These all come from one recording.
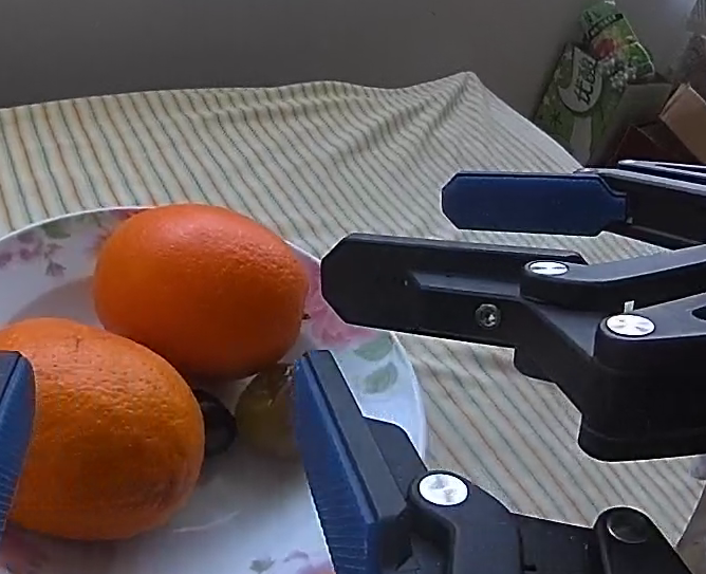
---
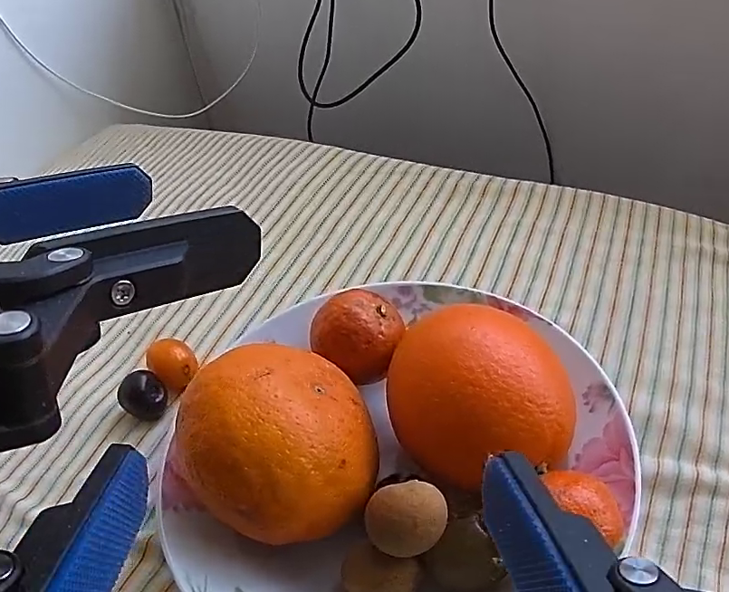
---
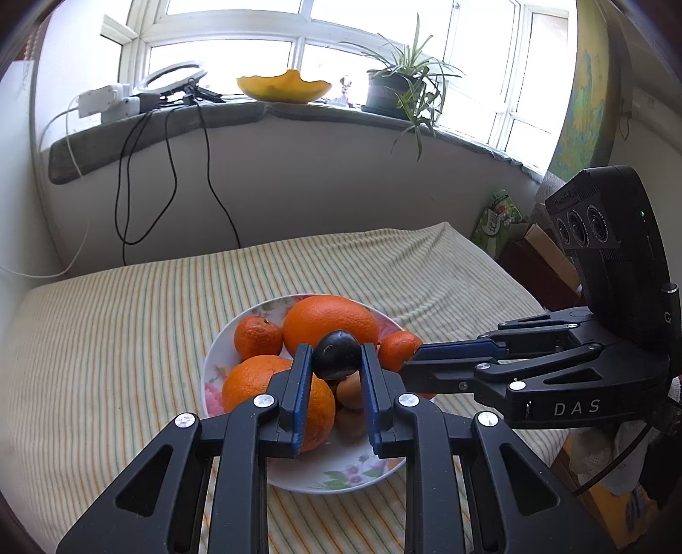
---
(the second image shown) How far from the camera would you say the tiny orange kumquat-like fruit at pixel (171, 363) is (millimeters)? 253mm
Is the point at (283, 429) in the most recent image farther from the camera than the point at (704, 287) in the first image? nope
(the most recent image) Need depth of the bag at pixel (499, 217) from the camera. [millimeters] 693mm
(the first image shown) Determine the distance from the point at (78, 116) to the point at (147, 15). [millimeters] 187mm
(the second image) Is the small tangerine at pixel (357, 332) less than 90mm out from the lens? nope
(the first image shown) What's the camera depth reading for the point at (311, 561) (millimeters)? 180mm
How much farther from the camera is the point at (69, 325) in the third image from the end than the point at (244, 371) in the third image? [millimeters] 24mm
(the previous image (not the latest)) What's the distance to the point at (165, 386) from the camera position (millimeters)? 255mm
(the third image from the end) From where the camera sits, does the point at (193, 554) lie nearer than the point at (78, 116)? yep
